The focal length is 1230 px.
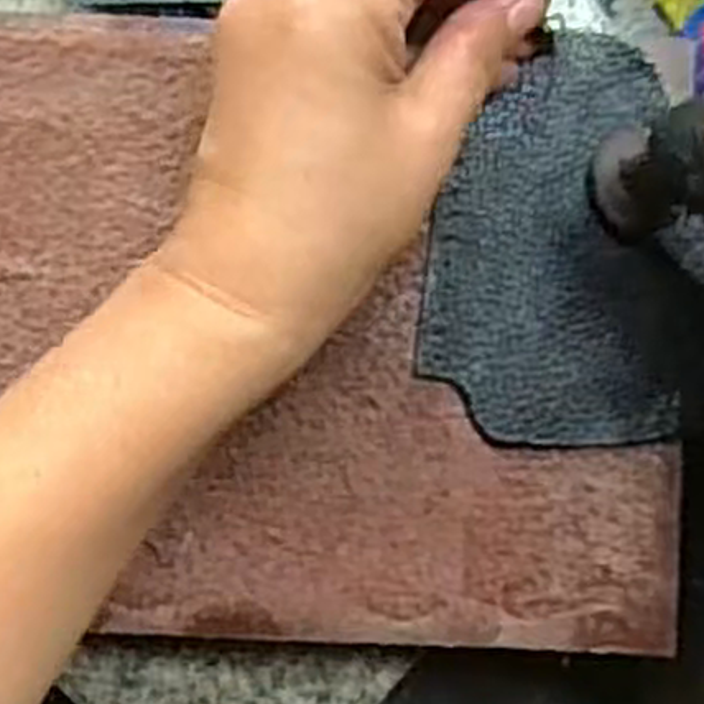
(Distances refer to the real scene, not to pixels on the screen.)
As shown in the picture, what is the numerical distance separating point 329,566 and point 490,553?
0.154ft

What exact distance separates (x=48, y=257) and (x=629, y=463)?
0.588 feet

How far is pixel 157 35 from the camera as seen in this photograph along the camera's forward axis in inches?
13.98

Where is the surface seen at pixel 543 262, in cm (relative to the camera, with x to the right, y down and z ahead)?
(5.5, -2.6, 36.7)

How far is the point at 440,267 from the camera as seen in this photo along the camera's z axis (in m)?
0.363

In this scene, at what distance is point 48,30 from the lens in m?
0.351

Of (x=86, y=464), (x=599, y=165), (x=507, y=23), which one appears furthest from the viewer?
(x=599, y=165)

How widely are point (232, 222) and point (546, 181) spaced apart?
0.111m

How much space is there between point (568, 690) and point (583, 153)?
0.171 metres

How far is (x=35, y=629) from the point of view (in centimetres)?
28.6

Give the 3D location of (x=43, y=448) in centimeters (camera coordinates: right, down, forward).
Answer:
(-7.3, 2.3, 28.6)

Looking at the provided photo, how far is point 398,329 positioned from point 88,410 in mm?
109

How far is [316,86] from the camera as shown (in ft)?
0.952

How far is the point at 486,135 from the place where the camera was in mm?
364

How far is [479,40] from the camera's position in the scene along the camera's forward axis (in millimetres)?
320

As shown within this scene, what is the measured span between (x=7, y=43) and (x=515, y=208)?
0.510 ft

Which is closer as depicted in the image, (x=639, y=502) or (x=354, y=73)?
(x=354, y=73)

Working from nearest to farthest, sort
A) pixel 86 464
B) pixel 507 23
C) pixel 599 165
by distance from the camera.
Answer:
pixel 86 464, pixel 507 23, pixel 599 165

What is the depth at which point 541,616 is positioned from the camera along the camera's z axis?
36.9 centimetres

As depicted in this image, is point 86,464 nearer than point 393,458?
Yes

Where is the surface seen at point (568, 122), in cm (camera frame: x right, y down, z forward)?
(6.2, -6.7, 36.7)

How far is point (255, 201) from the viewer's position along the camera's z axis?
296 millimetres

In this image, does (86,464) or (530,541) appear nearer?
(86,464)
